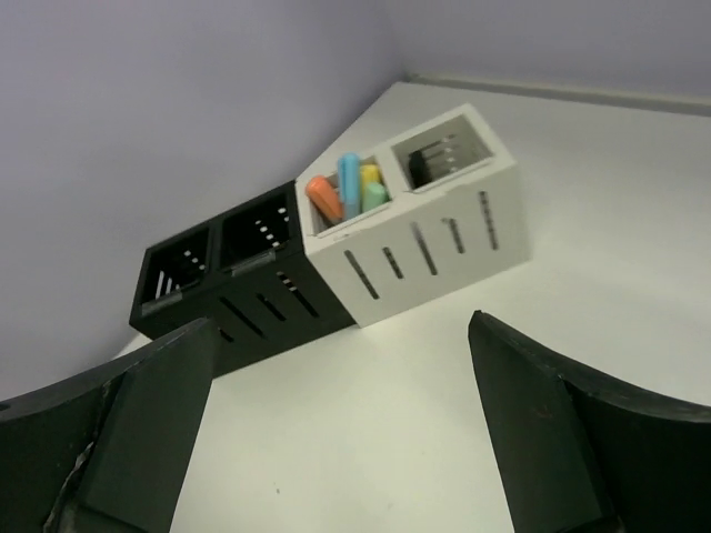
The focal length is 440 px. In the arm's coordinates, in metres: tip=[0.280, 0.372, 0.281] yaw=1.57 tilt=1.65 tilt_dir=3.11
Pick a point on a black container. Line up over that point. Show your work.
Black container: at (238, 271)
Spot straight below the gripper: (487, 524)
Error right in the picture ≈ -0.156 m
Error up in the picture ≈ 0.186 m
Picture right, in the arm's axes = (cos(yaw), sin(yaw)) = (cos(1.57), sin(1.57)) = (0.001, 1.000)
Picture up, in the arm's axes = (-sin(yaw), cos(yaw)) = (-1.000, 0.001)
Move = error right * picture right + error up * picture up = -0.156 * (0.001, 1.000) + 0.186 * (-1.000, 0.001) = (-0.186, -0.156) m
New position = tip + move = (0.280, 0.372) + (-0.186, -0.156) = (0.094, 0.216) m
Length of the move = sqrt((-0.186)^2 + (-0.156)^2) = 0.243 m
Lined up before moving (within 0.02 m)? 0.243 >= 0.02, so no
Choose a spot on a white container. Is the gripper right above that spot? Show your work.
White container: at (442, 235)
Spot straight below the gripper: (487, 524)
Error right in the picture ≈ 0.022 m (measured parallel to the ground, though from here the point appears left of the landing spot)
Error up in the picture ≈ 0.205 m
Picture right, in the arm's axes = (cos(yaw), sin(yaw)) = (cos(1.57), sin(1.57)) = (0.001, 1.000)
Picture up, in the arm's axes = (-sin(yaw), cos(yaw)) = (-1.000, 0.001)
Move = error right * picture right + error up * picture up = 0.022 * (0.001, 1.000) + 0.205 * (-1.000, 0.001) = (-0.205, 0.022) m
New position = tip + move = (0.280, 0.372) + (-0.205, 0.022) = (0.075, 0.394) m
Length of the move = sqrt((-0.205)^2 + 0.022^2) = 0.206 m
Lined up (within 0.02 m)? 0.206 >= 0.02, so no
